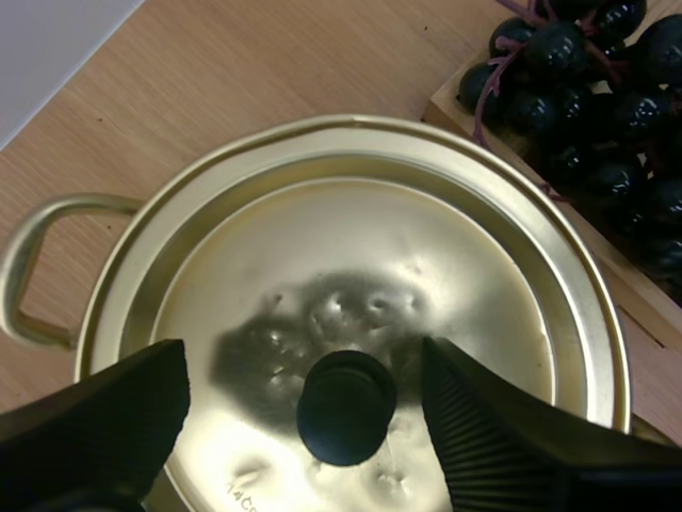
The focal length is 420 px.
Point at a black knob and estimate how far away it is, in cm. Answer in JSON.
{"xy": [346, 408], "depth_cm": 10.2}
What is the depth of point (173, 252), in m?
0.131
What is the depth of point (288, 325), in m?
0.129
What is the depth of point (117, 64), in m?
0.212
